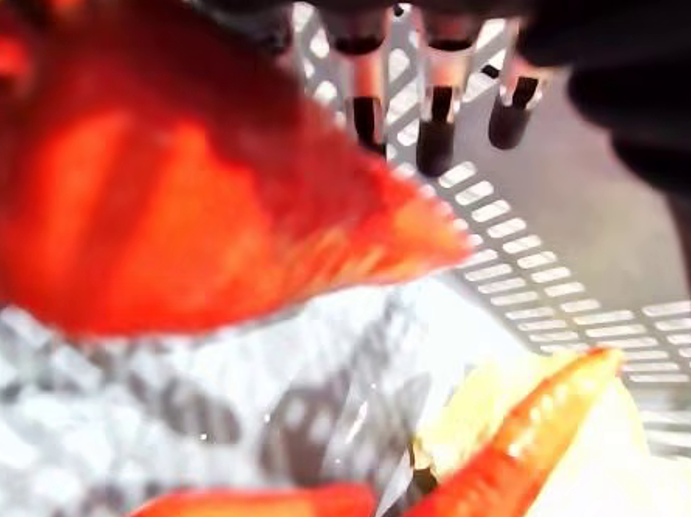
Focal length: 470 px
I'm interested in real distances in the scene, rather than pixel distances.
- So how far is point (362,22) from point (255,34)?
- roughly 2.2 centimetres
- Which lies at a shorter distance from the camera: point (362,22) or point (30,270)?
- point (30,270)
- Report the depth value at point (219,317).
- roughly 8.4 centimetres
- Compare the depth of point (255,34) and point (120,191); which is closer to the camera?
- point (120,191)
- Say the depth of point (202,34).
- roughly 8.0 centimetres
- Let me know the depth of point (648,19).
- roughly 4.8 centimetres
